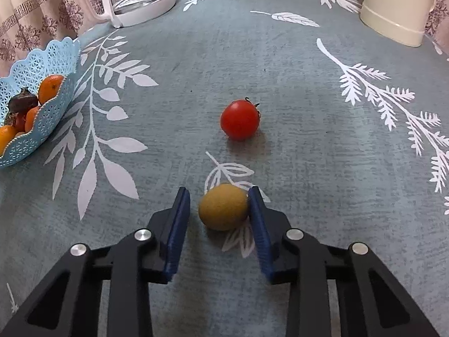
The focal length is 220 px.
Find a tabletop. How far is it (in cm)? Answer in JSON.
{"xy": [292, 72], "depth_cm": 19.9}
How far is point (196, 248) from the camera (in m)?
0.12
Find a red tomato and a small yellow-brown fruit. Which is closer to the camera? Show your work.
Red tomato: pixel (239, 119), depth ≈ 14.7 cm
Small yellow-brown fruit: pixel (224, 211), depth ≈ 10.9 cm
Depths: 10.9 < 14.7
Answer: small yellow-brown fruit
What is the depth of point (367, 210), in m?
0.11
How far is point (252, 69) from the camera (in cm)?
21.0
